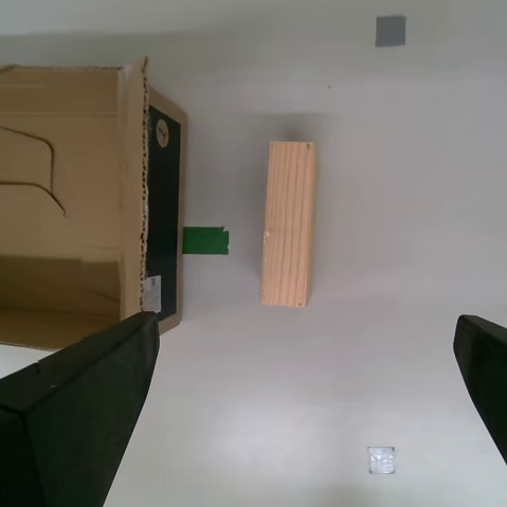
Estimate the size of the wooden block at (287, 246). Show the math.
Physical size ≈ 12.3 cm
Opposite edges: (284, 304), (293, 142)
Apparent size = √((293 - 284)² + (304 - 142)²) = 162 px
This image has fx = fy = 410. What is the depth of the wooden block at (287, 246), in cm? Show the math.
Distance = focal length × physical size / apparent size = 410 × 12.3 / 162 = 31.1 cm
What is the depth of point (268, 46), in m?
0.37
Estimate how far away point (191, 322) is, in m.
0.39
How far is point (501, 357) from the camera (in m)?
0.09
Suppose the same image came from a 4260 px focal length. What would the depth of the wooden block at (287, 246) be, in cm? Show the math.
Distance = focal length × physical size / apparent size = 4260 × 12.3 / 162 = 323.4 cm
